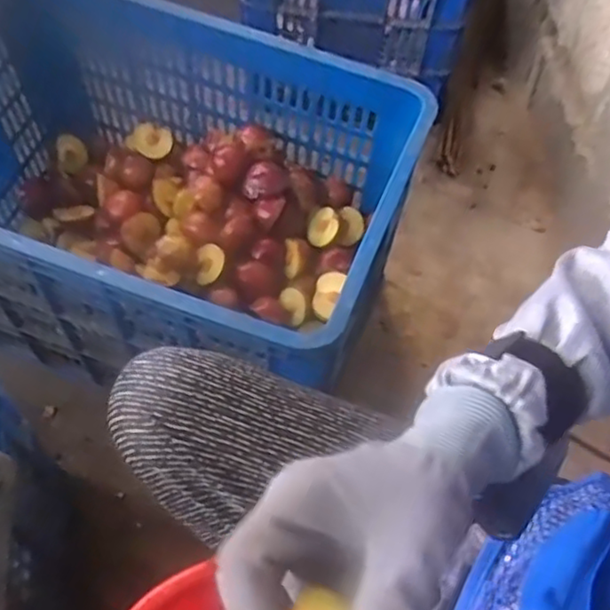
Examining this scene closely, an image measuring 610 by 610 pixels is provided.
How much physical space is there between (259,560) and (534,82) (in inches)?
44.05

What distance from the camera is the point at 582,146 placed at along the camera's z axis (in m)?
0.992

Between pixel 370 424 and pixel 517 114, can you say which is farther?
pixel 517 114

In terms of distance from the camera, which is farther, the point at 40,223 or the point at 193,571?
the point at 40,223

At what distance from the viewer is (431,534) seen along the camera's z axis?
219 mm

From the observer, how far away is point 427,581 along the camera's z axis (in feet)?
0.682

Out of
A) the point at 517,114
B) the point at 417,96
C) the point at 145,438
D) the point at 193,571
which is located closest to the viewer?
the point at 145,438

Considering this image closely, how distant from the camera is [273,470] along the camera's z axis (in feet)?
1.309

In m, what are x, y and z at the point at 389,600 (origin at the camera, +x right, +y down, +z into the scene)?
(0.029, 0.100, 0.201)

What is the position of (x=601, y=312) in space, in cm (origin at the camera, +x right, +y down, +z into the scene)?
(14.2, 0.6, 31.3)

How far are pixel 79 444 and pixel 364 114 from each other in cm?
54.4

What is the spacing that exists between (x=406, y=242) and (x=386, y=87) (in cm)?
30.0

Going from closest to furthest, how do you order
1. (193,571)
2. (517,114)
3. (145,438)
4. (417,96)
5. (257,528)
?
(257,528)
(145,438)
(193,571)
(417,96)
(517,114)

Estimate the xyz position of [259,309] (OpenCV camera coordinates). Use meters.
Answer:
(-0.056, 0.012, 0.795)

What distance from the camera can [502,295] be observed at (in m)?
0.982

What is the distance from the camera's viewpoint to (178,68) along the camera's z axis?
86.9 centimetres

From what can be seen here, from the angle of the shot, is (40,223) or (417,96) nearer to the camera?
(417,96)

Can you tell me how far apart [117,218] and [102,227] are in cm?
3.4

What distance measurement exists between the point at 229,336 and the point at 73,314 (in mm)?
209

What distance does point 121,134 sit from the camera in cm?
99.3

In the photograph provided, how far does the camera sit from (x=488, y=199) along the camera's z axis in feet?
3.534

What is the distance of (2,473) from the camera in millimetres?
411

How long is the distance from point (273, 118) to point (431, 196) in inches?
12.97
